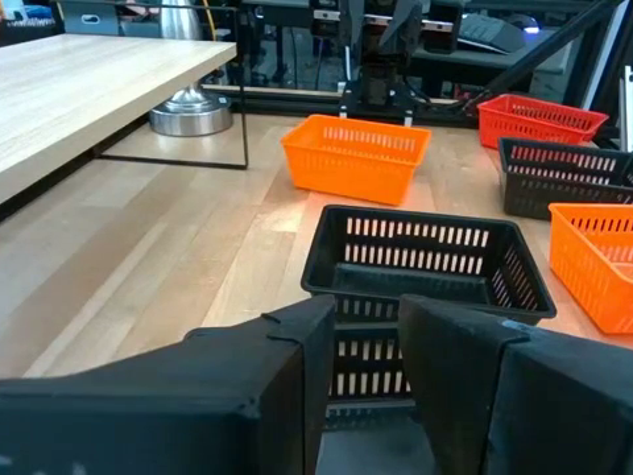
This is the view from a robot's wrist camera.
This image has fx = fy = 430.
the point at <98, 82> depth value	325 mm
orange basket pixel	<354, 156>
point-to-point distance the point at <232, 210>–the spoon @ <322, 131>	not in the image
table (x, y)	<168, 251>
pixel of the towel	towel not visible
